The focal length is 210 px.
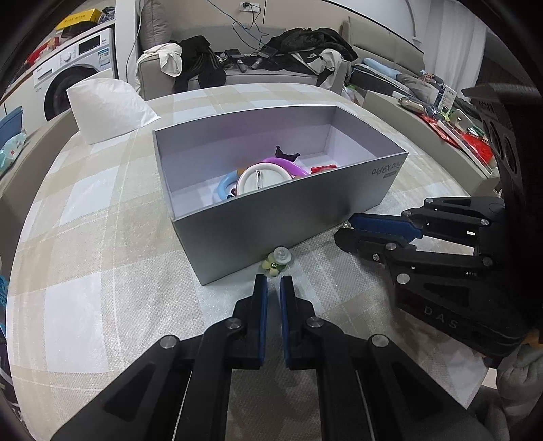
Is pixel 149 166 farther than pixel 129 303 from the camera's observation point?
Yes

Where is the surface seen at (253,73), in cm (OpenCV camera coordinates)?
(-10.4, -91.4, 94.8)

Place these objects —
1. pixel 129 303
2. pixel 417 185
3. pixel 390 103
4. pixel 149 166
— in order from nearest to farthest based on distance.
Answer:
pixel 129 303 < pixel 149 166 < pixel 417 185 < pixel 390 103

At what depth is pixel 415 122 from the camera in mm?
315

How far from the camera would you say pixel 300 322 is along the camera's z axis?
81 mm

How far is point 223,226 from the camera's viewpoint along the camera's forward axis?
0.095 m

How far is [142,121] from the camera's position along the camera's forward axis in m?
0.261

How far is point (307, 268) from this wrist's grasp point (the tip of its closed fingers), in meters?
0.029

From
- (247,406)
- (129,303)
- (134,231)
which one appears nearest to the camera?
(247,406)

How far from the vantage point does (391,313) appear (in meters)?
0.122

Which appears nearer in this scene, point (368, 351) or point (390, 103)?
point (368, 351)

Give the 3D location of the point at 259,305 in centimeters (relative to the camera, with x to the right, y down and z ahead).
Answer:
(-0.5, 3.3, 9.0)

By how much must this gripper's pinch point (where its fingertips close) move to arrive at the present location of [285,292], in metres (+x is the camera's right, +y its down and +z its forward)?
(0.008, -0.004, -0.029)

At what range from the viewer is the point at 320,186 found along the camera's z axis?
0.357 ft

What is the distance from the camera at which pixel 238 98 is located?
0.348 m

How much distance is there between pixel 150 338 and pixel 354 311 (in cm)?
13.0

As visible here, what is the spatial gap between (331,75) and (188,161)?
1432mm

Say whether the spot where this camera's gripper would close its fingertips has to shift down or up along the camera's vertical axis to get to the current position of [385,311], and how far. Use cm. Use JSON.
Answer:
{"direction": "down", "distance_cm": 2.1}

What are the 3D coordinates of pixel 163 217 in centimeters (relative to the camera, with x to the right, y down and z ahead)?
(-8.8, -1.1, 15.5)

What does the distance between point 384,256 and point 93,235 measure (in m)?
0.225

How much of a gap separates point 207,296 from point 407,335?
14.0 centimetres

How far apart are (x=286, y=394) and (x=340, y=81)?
1.623 metres

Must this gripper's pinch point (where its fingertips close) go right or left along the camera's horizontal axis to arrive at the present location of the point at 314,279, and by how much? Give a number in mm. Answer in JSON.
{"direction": "right", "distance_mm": 29}

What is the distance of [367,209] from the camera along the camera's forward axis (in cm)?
17.5

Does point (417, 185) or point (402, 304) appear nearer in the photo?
point (402, 304)

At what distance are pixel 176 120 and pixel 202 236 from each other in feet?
0.918

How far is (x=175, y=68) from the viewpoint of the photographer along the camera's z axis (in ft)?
2.392
